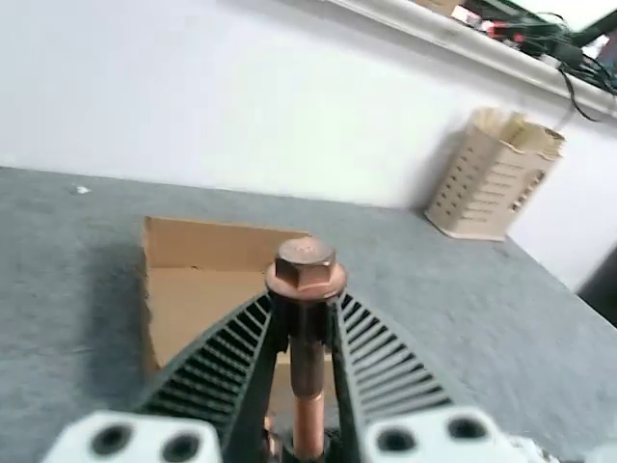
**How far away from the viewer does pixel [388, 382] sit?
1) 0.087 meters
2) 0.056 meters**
1

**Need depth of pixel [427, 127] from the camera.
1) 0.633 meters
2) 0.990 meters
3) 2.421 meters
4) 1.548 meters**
1

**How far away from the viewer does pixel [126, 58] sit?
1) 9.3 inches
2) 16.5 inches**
2

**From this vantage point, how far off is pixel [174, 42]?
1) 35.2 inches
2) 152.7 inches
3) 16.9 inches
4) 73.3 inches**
3

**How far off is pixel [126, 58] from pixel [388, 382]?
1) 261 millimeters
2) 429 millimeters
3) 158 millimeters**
2

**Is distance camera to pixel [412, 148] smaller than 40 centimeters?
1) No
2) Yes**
1

